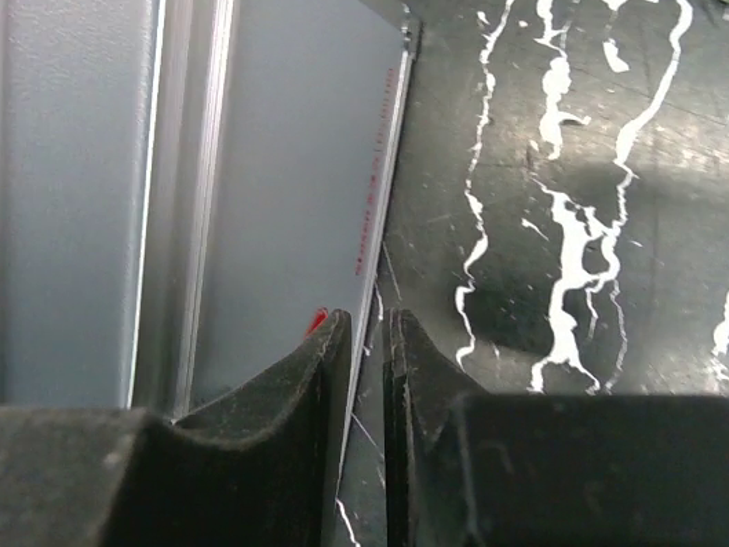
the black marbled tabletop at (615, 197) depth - 18.0 cm
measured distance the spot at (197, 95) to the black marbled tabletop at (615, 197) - 13.9 cm
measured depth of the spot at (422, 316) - 21.5 cm
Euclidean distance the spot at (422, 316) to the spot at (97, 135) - 14.6 cm
